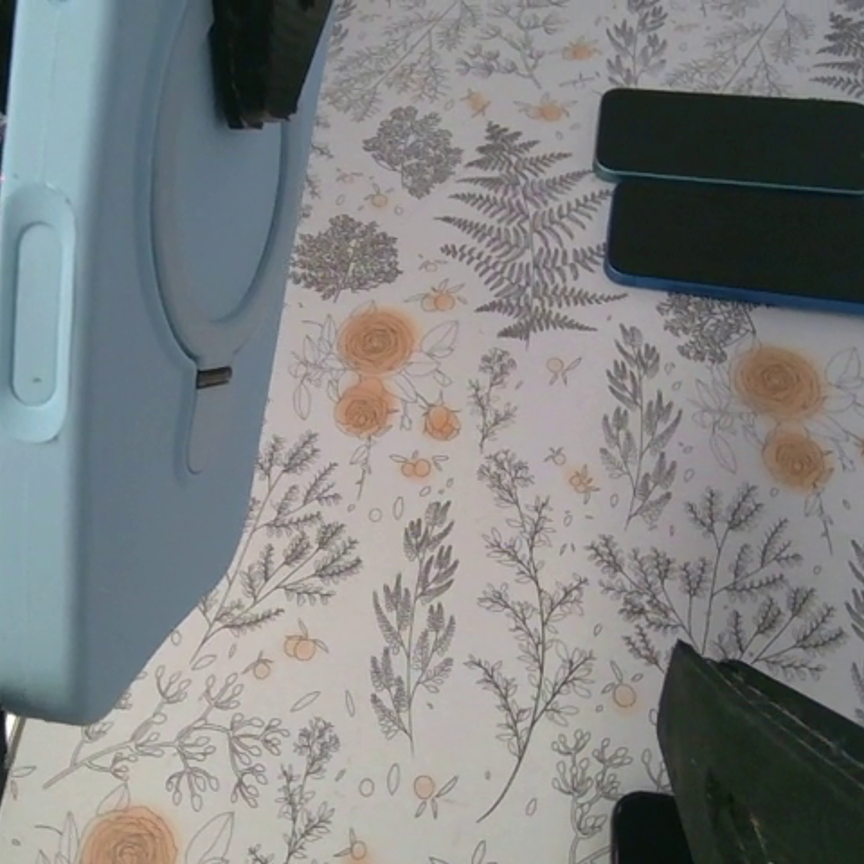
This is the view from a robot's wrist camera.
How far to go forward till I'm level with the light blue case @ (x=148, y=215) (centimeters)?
1.9 centimeters
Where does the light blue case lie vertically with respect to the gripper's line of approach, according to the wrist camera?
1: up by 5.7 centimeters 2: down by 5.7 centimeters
1: up by 5.7 centimeters
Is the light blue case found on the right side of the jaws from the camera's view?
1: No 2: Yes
1: No
